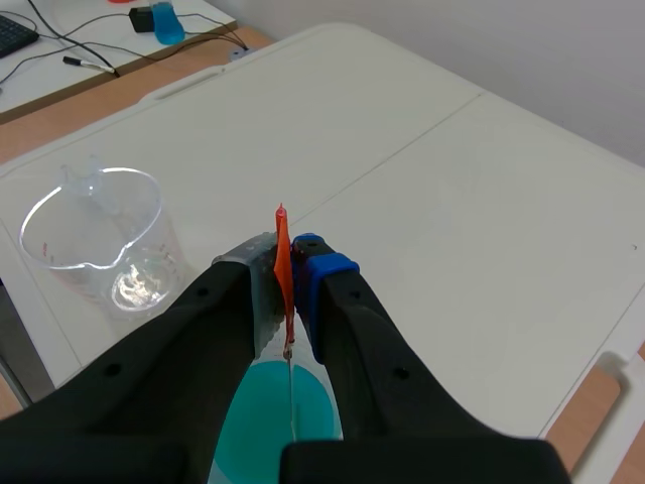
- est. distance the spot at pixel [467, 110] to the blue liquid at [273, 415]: 0.408 m
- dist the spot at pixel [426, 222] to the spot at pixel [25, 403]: 0.523 m
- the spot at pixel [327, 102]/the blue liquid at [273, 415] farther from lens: The spot at pixel [327, 102]
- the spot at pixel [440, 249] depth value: 0.364 m
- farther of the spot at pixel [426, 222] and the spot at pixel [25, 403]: The spot at pixel [25, 403]
